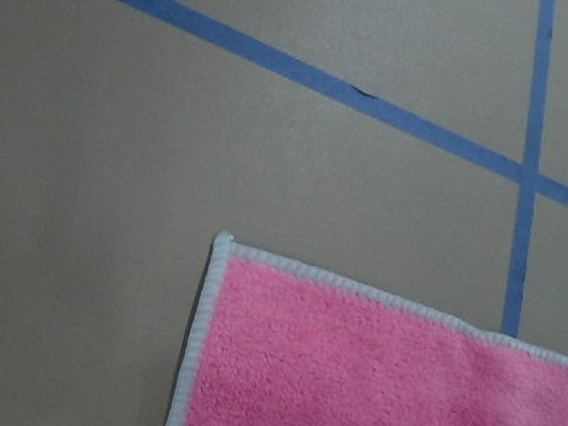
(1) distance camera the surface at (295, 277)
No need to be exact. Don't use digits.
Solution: two hundred forty-four millimetres
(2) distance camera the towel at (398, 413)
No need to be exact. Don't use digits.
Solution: two hundred forty-eight millimetres
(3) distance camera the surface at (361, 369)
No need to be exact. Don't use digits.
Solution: two hundred forty-six millimetres
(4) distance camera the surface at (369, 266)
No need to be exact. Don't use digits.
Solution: two hundred sixty-one millimetres
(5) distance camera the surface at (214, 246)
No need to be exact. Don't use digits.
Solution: two hundred thirty-four millimetres
